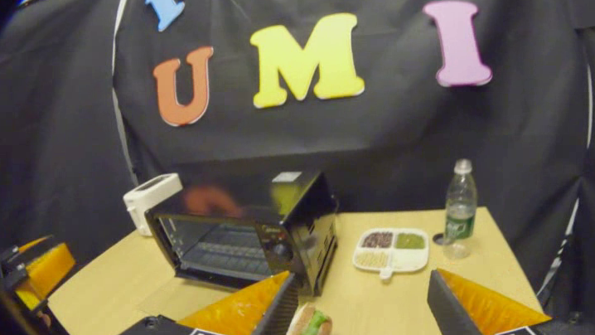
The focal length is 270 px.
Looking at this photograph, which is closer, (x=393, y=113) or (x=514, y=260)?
(x=514, y=260)

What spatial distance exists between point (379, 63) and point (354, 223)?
53.0cm

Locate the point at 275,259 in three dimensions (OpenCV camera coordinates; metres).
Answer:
(-0.040, 0.161, 0.400)

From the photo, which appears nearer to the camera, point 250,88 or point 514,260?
point 514,260

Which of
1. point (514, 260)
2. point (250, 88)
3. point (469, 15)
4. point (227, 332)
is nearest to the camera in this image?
point (227, 332)

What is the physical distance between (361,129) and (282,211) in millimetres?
453

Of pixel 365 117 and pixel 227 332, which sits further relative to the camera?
pixel 365 117

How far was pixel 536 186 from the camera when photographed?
0.580m

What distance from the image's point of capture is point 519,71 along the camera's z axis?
0.523m

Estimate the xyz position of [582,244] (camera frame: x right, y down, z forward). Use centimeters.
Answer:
(84.1, 27.7, 42.0)

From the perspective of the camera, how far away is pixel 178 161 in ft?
3.338

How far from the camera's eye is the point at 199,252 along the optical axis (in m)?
0.596

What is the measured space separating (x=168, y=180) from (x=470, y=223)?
91.4 centimetres

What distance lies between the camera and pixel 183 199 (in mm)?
552

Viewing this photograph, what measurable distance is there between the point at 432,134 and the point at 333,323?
24.09 inches

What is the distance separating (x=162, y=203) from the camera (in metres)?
0.550

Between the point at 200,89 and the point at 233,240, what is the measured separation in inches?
23.39

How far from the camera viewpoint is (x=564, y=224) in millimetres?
544

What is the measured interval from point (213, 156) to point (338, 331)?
781mm

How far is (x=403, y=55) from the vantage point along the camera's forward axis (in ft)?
2.151

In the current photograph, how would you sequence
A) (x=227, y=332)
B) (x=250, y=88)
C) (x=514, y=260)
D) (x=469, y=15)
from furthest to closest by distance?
(x=250, y=88)
(x=469, y=15)
(x=514, y=260)
(x=227, y=332)

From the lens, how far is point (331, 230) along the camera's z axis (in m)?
0.587

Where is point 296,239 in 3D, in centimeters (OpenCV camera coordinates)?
(-0.5, 12.2, 39.3)
